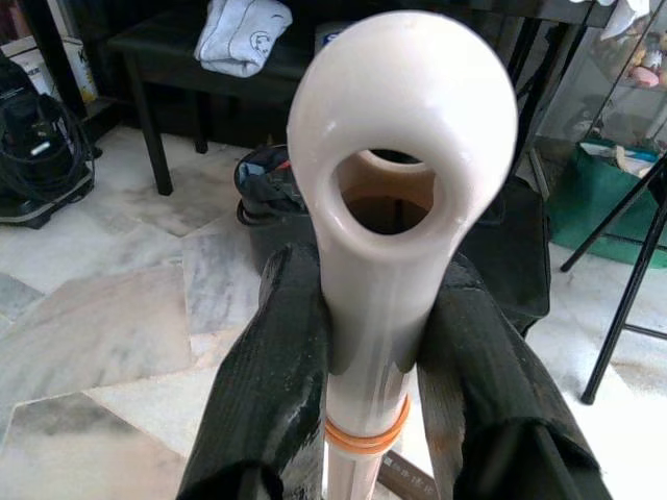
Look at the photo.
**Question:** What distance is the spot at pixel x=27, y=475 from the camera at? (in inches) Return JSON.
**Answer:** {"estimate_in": 28.8}

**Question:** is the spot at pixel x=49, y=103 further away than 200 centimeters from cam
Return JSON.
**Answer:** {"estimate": false}

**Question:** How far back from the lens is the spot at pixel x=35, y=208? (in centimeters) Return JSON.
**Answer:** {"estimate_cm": 107.6}

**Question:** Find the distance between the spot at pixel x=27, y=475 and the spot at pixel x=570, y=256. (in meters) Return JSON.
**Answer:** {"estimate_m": 1.257}

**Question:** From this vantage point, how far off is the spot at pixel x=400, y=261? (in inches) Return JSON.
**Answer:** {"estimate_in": 2.5}

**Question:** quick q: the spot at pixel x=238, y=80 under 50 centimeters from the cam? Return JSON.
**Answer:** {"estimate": false}

